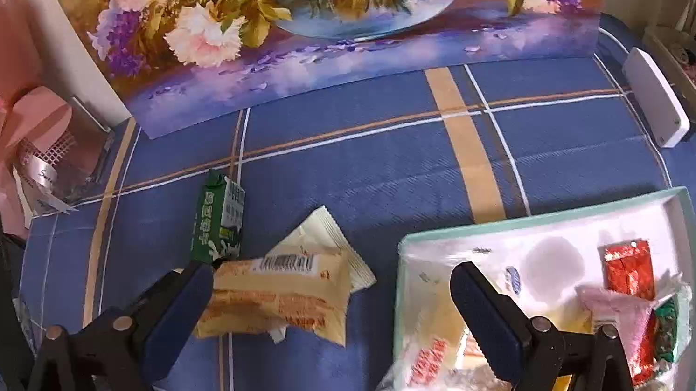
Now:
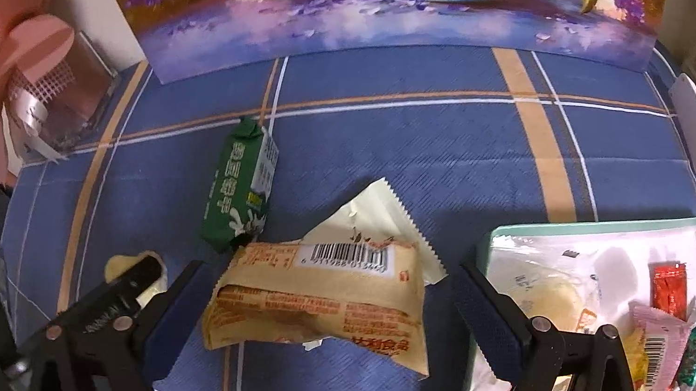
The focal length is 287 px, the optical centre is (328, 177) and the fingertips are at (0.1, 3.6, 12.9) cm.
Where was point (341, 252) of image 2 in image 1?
[279, 261]
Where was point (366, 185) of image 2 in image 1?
[311, 212]
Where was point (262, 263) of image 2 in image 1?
[228, 273]
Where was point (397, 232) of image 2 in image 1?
[334, 246]
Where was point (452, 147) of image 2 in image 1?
[382, 170]
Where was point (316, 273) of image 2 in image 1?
[262, 276]
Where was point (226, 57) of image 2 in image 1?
[200, 113]
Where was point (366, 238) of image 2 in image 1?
[305, 252]
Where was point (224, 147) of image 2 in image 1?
[200, 195]
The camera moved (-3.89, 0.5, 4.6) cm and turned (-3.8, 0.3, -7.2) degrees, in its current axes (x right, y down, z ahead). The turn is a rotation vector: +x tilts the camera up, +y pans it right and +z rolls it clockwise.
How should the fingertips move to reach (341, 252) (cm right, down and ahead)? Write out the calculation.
Same point in image 1: (279, 261)
Lens distortion: small
With the camera's turn undone = (279, 261) rotated by (3.8, -0.3, 7.2) degrees = (269, 234)
Shift in x = 269 - 341 = -72 px
Pixels from centre = 269 - 328 = -59 px
Depth = (focal length * move right - pixels from centre * move ahead) / shift = (287 * (-3.89) - (-59) * 4.6) / (-72) = (-1116.43 - (-271.4)) / (-72) = -845.03 / (-72) = 11.7 cm
Right of the camera = (x - centre x) * depth / focal length = (341 - 328) * 11.7 / 287 = 0.5 cm
Down from the camera = (y - centre y) * depth / focal length = (252 - 177) * 11.7 / 287 = 3.1 cm
Offset = (right, down, depth) - fingertips = (0.5, 3.1, 11.7) - (0.1, 3.6, 12.9) = (0.4, -0.5, -1.2) cm
If I closed now, would that point be between the fingertips? yes
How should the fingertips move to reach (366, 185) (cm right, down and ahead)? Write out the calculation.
Same point in image 1: (311, 212)
Lens distortion: small
With the camera's turn undone = (311, 212) rotated by (3.8, -0.3, 7.2) degrees = (307, 190)
Shift in x = 307 - 366 = -59 px
Pixels from centre = 307 - 328 = -21 px
Depth = (focal length * move right - pixels from centre * move ahead) / shift = (287 * (-3.89) - (-21) * 4.6) / (-59) = (-1116.43 - (-96.6)) / (-59) = -1019.83 / (-59) = 17.3 cm
Right of the camera = (x - centre x) * depth / focal length = (366 - 328) * 17.3 / 287 = 2.3 cm
Down from the camera = (y - centre y) * depth / focal length = (185 - 177) * 17.3 / 287 = 0.5 cm
Offset = (right, down, depth) - fingertips = (2.3, 0.5, 17.3) - (0.1, 3.6, 12.9) = (2.2, -3.1, 4.4) cm
If I closed now, would that point be between the fingertips? no
